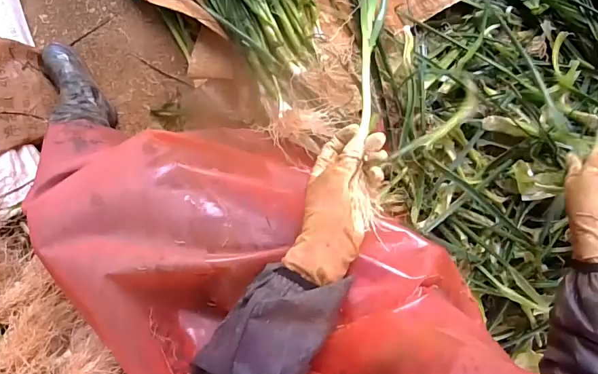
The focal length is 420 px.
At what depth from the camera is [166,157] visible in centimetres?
41.7

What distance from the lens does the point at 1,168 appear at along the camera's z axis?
0.56 meters

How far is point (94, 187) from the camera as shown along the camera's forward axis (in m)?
0.40

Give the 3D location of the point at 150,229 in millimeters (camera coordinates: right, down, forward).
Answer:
(-145, 39, 387)

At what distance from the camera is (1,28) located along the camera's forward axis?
2.235ft

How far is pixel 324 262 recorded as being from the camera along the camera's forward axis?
367mm

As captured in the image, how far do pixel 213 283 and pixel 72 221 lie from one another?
161 millimetres

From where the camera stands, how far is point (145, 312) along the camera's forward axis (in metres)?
0.39

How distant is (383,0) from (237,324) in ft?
1.50

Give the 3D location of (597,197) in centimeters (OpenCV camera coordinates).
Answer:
(32.5, -0.2, 37.1)

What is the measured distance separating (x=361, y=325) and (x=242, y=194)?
0.17 metres

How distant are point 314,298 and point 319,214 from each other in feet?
0.25

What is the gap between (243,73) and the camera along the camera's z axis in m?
0.68

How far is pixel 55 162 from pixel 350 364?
42.4cm

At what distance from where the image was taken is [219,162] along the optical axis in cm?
42.9

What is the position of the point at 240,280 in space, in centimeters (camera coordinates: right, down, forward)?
(-5.6, 9.0, 39.3)

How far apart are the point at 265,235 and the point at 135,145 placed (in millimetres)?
177

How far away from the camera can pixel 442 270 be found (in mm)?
433
